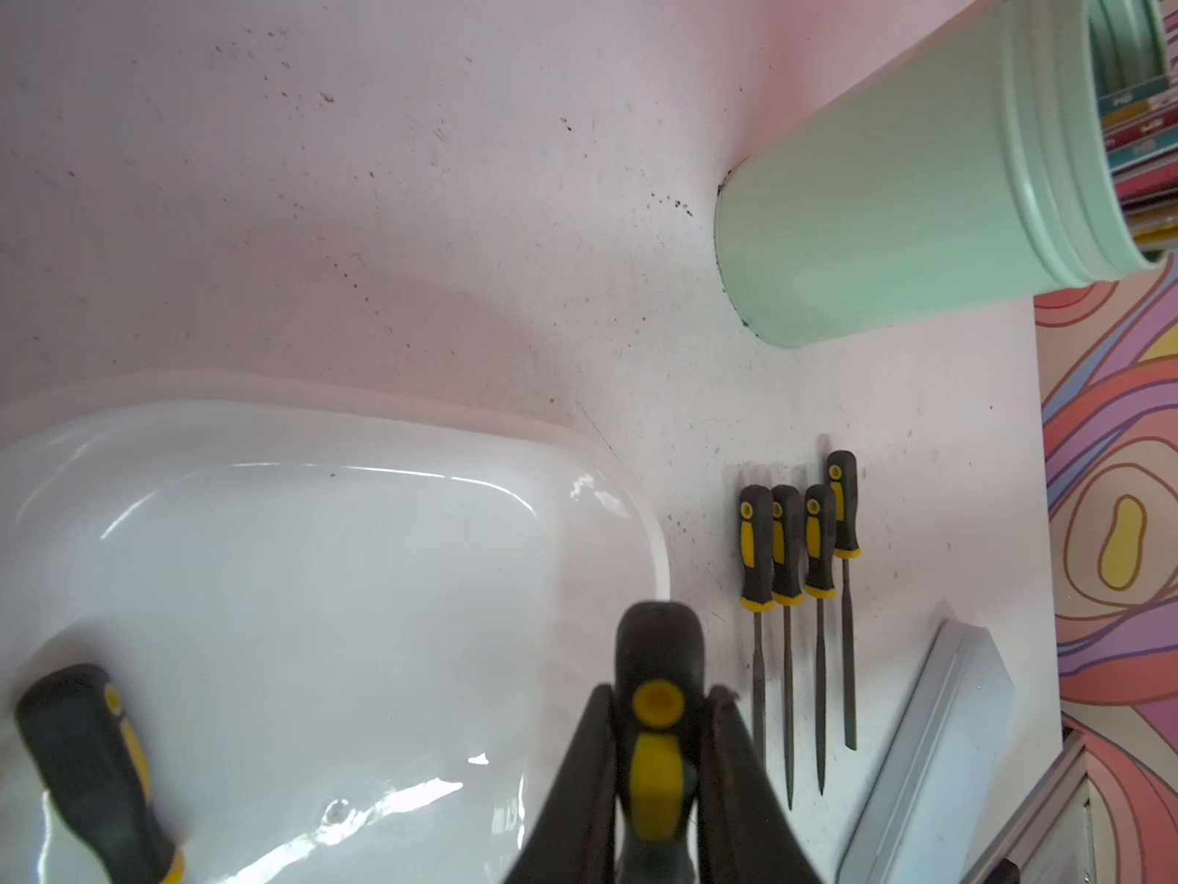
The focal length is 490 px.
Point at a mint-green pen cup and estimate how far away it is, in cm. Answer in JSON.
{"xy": [934, 197], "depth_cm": 17.5}
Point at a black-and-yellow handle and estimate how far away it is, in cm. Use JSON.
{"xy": [757, 504], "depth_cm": 25.4}
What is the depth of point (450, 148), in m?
0.19
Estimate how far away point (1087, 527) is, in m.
0.54
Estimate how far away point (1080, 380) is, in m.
0.53
